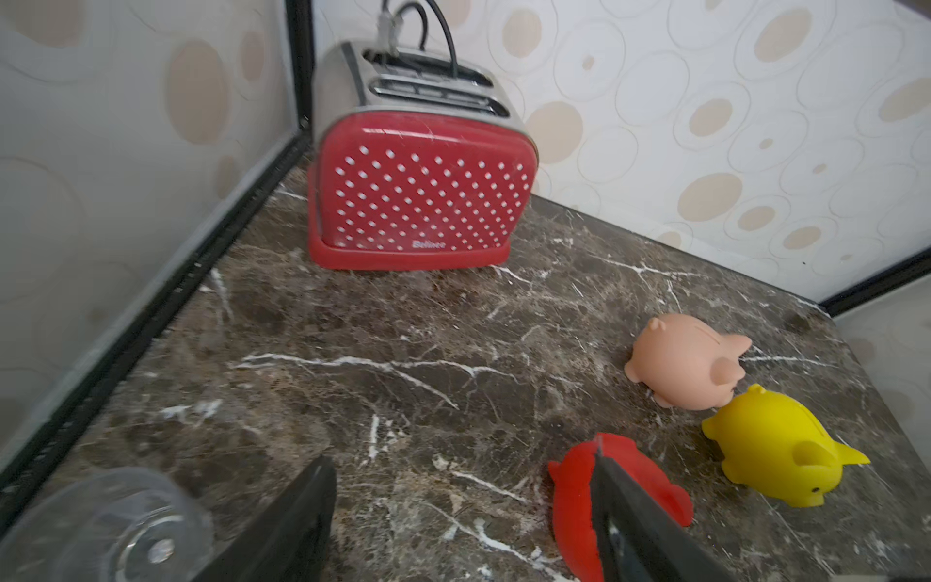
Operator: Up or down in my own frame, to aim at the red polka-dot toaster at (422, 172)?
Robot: Up.
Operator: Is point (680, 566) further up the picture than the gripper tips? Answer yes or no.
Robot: No.
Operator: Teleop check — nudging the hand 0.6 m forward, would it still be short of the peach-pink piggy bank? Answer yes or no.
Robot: No.
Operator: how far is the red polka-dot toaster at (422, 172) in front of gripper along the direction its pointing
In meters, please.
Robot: 0.28 m.
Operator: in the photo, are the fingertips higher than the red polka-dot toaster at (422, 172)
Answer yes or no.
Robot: No.
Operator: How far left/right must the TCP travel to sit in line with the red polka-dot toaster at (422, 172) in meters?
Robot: Left 0.04 m.
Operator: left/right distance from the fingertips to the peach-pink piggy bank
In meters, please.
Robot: Right 0.27 m.
